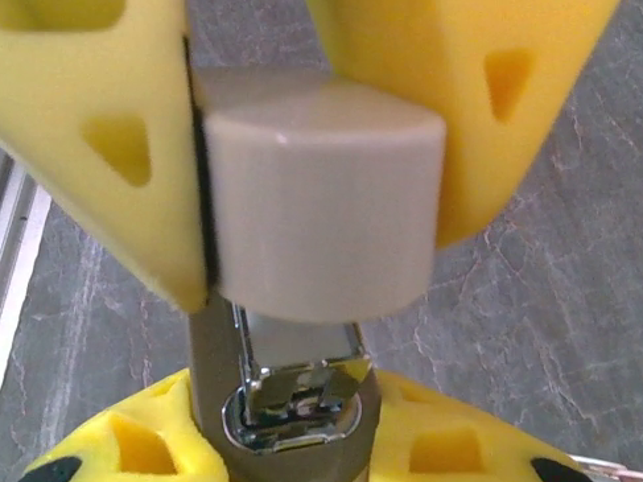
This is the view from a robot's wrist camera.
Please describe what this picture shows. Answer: Yellow gripper fingers hold a smooth, pale beige piece above a grey-brown object with a shiny metal part, against a grey marbled surface.
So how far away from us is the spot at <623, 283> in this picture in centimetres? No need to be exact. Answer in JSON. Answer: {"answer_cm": 29}
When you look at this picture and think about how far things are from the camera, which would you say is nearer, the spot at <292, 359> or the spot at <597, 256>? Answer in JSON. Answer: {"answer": "spot at <292, 359>"}
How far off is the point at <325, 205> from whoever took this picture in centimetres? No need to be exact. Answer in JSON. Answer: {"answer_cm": 4}
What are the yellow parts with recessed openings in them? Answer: Gripper fingers
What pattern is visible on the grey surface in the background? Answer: The grey surface has a marble-like pattern of thin, pale, irregular veins.
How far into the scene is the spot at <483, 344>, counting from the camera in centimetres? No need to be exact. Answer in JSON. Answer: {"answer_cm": 27}
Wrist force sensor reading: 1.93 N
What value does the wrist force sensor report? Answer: The wrist force sensor reports 1.93 N.
